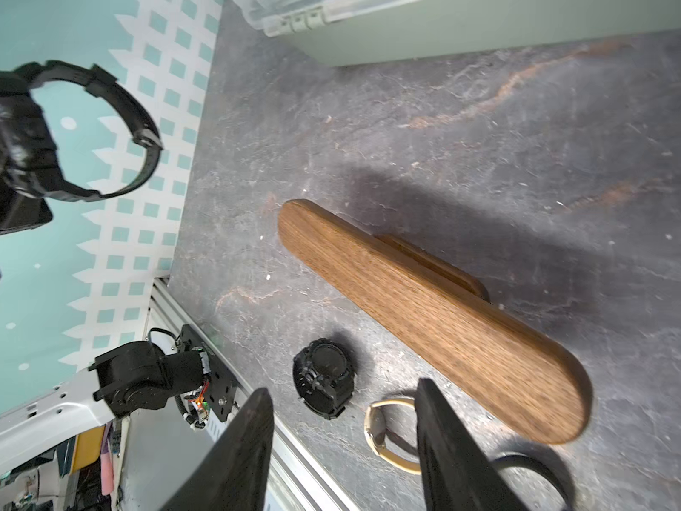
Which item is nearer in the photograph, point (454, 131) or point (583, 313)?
point (583, 313)

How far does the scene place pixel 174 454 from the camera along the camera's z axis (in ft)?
1.88

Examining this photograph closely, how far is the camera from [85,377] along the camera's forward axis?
0.39 metres

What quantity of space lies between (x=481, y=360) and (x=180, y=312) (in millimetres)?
609

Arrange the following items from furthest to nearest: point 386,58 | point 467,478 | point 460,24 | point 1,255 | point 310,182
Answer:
point 1,255 > point 310,182 > point 386,58 > point 460,24 > point 467,478

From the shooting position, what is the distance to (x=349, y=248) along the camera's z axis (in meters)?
0.23

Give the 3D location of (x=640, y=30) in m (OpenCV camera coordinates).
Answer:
(0.204, -0.142, 0.191)

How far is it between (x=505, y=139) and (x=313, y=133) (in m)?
0.24

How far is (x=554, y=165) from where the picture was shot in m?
0.22

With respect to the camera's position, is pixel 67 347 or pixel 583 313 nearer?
pixel 583 313

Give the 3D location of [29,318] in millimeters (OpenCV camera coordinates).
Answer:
(-614, 115, 561)

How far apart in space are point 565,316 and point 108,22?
0.82 meters

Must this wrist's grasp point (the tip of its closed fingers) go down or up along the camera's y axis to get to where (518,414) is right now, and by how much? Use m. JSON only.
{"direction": "down", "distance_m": 0.032}

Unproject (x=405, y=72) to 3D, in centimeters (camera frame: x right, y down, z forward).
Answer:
(7.0, -18.4, 30.3)

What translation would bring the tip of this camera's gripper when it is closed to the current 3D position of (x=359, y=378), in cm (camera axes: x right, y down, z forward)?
(2.1, 7.8, 22.2)

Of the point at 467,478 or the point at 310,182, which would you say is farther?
the point at 310,182

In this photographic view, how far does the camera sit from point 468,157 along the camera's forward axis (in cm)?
25.7

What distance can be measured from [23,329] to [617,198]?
90.8 centimetres

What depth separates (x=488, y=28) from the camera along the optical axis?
0.22 metres

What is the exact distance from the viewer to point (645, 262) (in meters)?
0.19

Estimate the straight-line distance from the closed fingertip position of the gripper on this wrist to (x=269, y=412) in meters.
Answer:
0.02

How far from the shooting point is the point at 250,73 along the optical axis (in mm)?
498

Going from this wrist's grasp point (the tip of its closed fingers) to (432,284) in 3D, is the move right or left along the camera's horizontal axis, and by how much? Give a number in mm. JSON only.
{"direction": "right", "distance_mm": 59}

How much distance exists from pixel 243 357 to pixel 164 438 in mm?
335

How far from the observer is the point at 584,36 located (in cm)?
20.7

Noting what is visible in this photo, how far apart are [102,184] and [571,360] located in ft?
2.55

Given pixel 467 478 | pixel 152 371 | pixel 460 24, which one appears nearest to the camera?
pixel 467 478
